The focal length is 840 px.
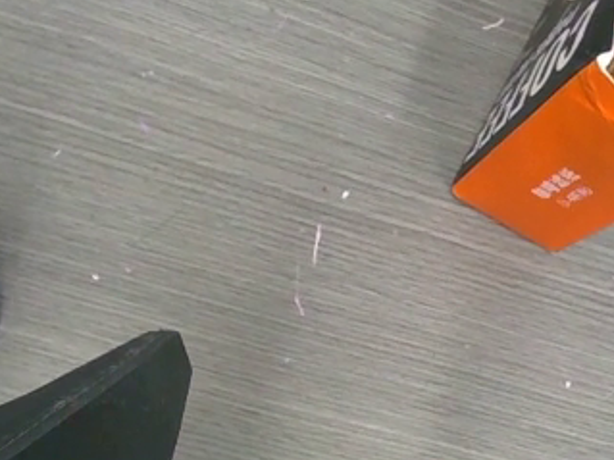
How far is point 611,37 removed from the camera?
0.779 feet

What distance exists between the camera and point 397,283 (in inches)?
13.56

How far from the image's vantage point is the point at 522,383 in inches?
13.41

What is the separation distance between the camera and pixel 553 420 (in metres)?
0.34

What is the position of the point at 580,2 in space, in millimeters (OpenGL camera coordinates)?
(98, 82, -289)

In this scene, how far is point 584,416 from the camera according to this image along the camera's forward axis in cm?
34.0

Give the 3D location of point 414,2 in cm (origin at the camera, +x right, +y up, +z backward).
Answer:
(5.0, 10.4, -38.0)

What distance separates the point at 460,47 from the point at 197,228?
145 millimetres

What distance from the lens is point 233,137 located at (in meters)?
0.35

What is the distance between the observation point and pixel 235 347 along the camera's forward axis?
330 millimetres

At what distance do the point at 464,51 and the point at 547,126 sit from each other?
4.62 inches

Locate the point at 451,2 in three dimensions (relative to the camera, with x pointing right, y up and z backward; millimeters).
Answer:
(68, 105, -383)

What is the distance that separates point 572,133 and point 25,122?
0.686 ft

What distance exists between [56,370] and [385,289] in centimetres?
12.8

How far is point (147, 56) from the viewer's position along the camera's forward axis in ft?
1.17

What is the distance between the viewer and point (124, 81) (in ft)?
1.15

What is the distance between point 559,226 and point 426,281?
0.197 ft

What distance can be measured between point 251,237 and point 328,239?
3.1 cm
